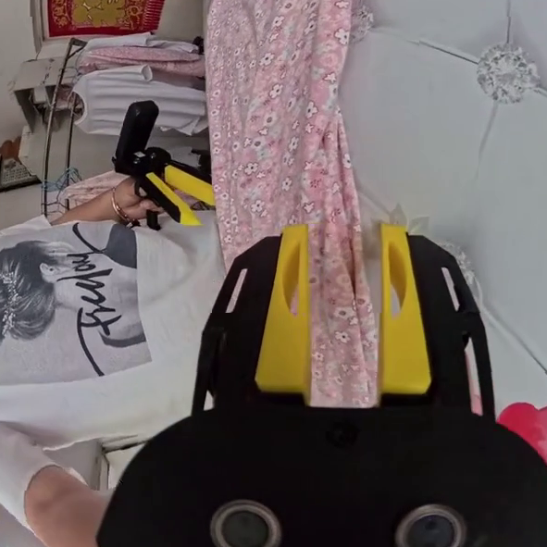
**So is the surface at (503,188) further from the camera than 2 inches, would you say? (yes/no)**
yes

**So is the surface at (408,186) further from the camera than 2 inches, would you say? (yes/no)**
yes

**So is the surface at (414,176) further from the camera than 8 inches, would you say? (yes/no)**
no

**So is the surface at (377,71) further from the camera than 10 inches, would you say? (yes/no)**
no

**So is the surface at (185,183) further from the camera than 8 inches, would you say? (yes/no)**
yes

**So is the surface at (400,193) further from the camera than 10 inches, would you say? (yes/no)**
no

